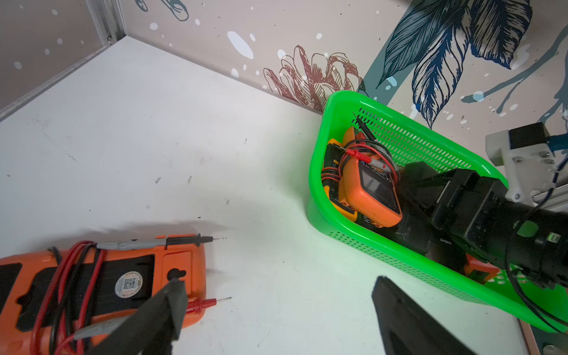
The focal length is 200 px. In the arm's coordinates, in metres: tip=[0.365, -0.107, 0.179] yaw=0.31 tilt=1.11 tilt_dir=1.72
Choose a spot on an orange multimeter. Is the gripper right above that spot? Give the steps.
Orange multimeter: pixel (101, 286)
Where the gripper would land: (234, 308)
Error right in the image ~ -0.119 m
Error up in the image ~ 0.011 m
Image right, in the arm's axes = (cos(yaw), sin(yaw)) = (cos(0.31), sin(0.31)) = (0.952, 0.305)
Image up, in the arm's axes = (-sin(yaw), cos(yaw)) = (-0.305, 0.952)
Move = error right * image right + error up * image up = -0.119 * (0.952, 0.305) + 0.011 * (-0.305, 0.952) = (-0.117, -0.026) m
Goal = tip + move = (0.365, -0.107) + (-0.117, -0.026) = (0.248, -0.133) m
Length of the move = sqrt((-0.117)**2 + (-0.026)**2) = 0.120 m
Lined up (within 0.02 m)? 0.120 >= 0.02, so no
